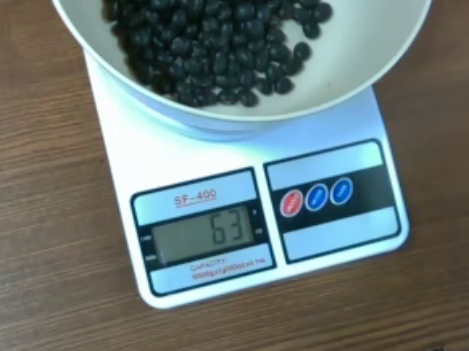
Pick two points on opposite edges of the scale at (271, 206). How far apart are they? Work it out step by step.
True size ≈ 15.0 cm
Edges: (115, 185), (382, 123)
Size in the image = √((382 − 115)² + (185 − 123)²) = 274 px
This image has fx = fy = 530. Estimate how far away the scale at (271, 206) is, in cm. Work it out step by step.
Depth = focal length × true size / size in the image = 530 × 15.0 / 274 = 29.0 cm
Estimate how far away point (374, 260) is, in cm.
30.0
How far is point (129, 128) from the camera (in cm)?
27.9
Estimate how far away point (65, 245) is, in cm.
28.8
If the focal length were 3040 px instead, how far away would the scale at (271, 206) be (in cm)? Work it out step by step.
Depth = focal length × true size / size in the image = 3040 × 15.0 / 274 = 166.4 cm
